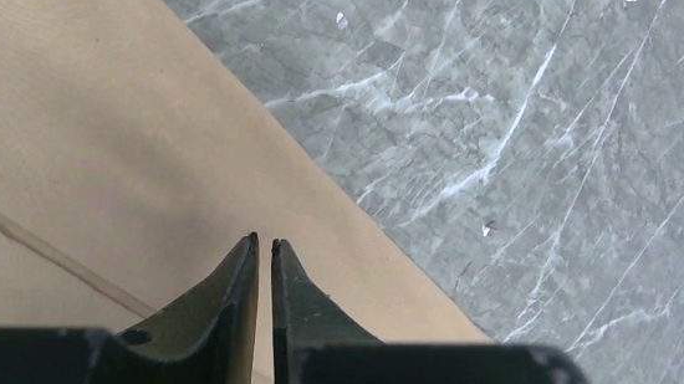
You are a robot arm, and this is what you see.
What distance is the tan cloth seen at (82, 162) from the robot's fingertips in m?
About 0.082 m.

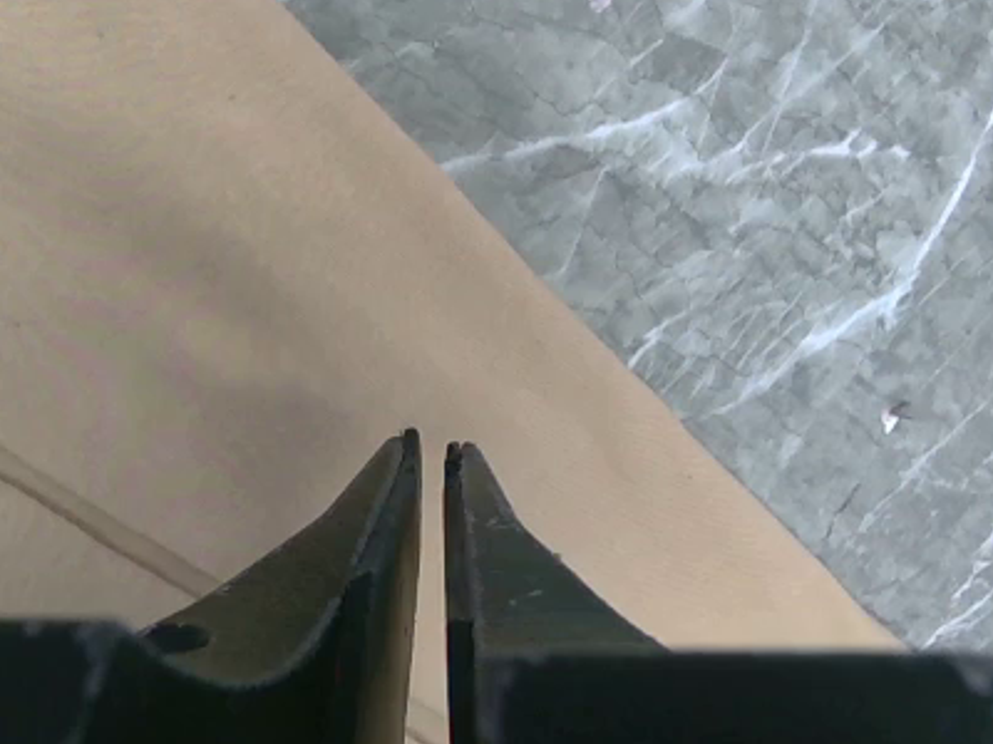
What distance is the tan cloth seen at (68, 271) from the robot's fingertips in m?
About 0.081 m.

